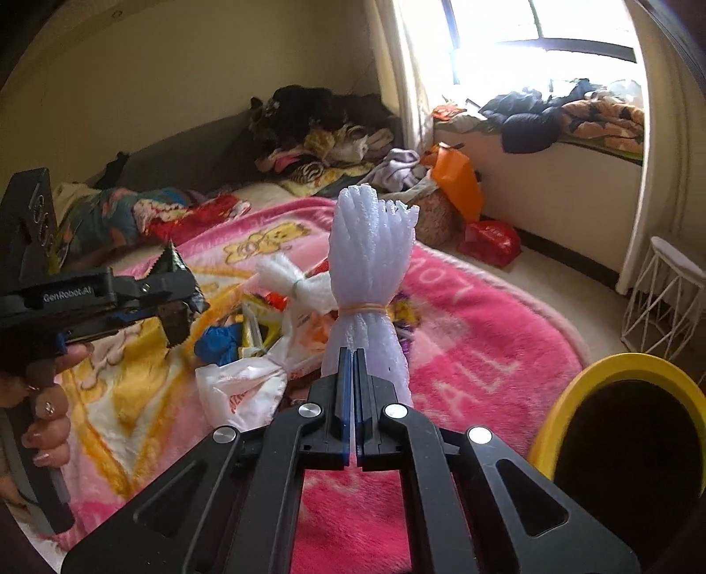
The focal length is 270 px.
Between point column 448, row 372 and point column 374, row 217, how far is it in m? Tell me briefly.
Just about 0.165m.
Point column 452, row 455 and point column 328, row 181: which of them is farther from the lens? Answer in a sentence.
That's point column 328, row 181.
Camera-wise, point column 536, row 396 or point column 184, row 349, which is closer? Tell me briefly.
Point column 536, row 396, it seems.
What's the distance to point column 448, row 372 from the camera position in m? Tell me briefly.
Looks like 0.235m.
